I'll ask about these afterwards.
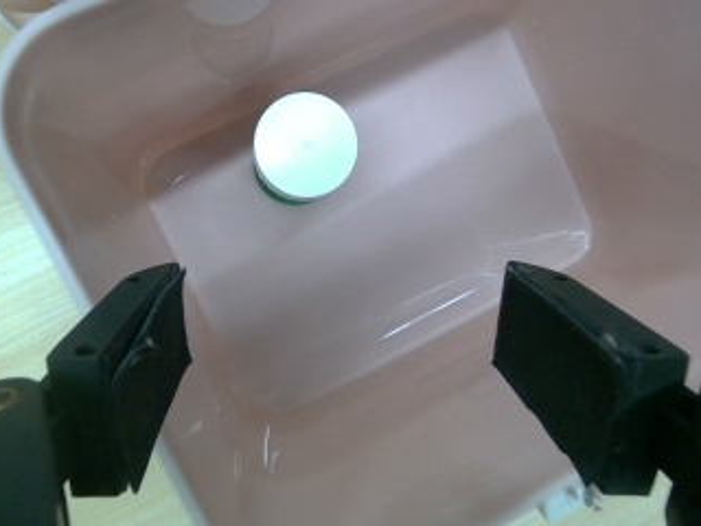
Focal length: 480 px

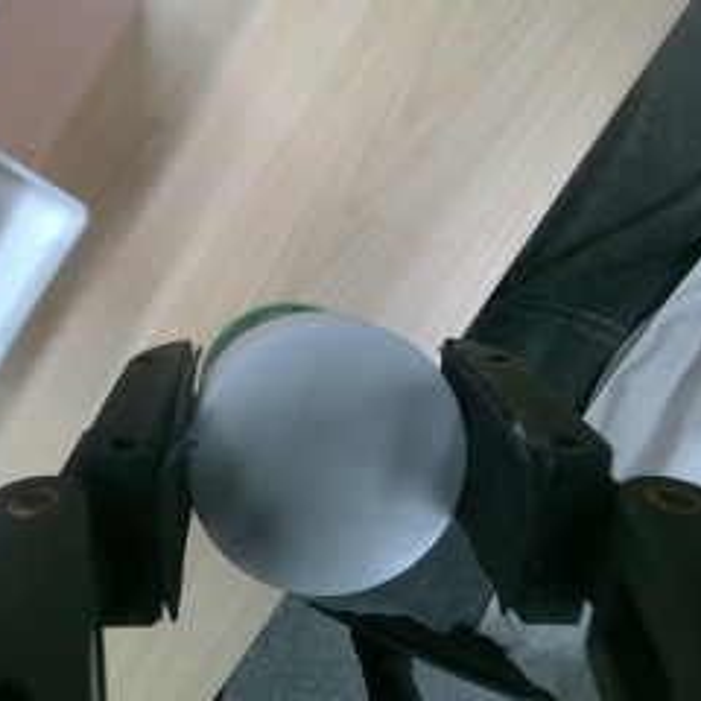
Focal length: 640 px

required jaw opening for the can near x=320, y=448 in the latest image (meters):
0.04
